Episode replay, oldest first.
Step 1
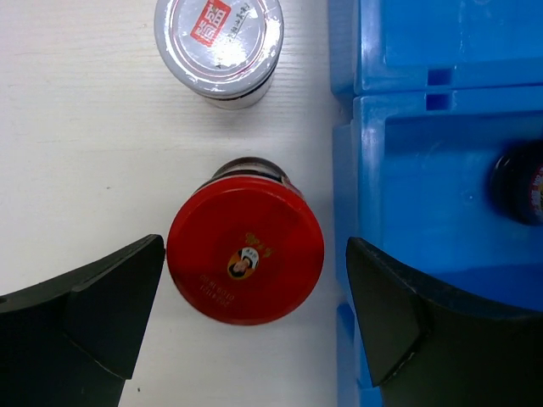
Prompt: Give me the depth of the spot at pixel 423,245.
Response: 279 mm

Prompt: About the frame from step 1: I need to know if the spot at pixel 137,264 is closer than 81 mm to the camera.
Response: no

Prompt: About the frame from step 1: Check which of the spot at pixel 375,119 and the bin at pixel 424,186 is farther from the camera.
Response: the bin at pixel 424,186

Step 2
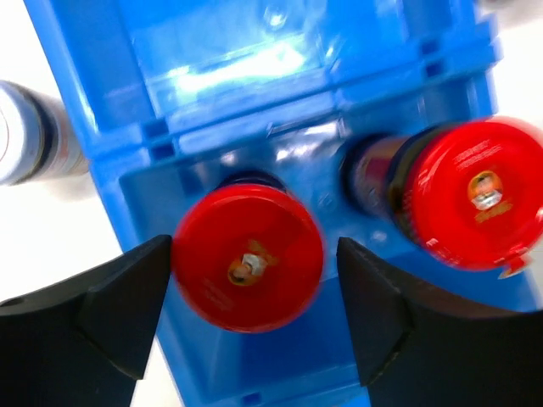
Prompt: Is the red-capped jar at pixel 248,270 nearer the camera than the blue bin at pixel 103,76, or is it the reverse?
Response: the red-capped jar

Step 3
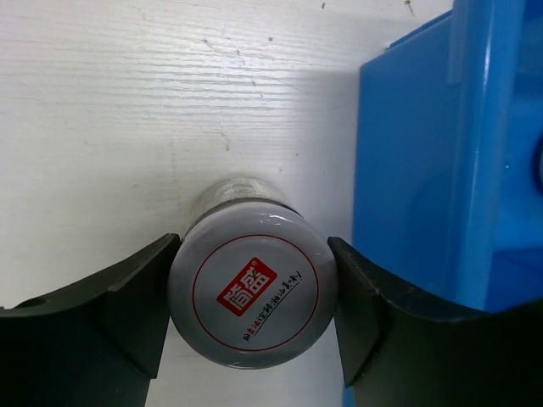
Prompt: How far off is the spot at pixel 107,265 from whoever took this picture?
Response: 200 mm

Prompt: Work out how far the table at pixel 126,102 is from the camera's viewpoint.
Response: 185 mm

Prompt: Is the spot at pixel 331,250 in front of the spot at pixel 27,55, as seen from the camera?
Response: yes

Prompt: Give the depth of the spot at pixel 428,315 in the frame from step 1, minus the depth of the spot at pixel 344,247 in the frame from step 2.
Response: -58 mm

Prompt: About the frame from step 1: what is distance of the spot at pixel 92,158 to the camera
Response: 259 mm

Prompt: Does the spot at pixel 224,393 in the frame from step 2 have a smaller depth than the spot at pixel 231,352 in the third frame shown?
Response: no

